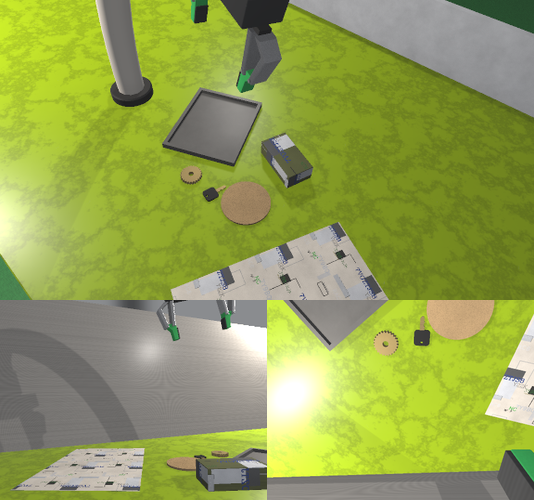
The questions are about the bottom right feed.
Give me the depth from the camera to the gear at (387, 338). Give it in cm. The depth of the gear at (387, 338) is 36.8 cm.
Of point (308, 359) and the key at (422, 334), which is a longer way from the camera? Comparing the key at (422, 334) and point (308, 359), the more distant object is point (308, 359).
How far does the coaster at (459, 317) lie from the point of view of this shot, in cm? The coaster at (459, 317) is at a depth of 34.0 cm.
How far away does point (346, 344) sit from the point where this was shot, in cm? The camera sees point (346, 344) at a depth of 39.0 cm.
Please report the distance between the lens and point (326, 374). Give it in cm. The range from the camera to point (326, 374) is 42.8 cm.
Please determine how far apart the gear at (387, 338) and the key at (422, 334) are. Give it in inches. The 3D distance between the gear at (387, 338) and the key at (422, 334) comes to 2.1 in.
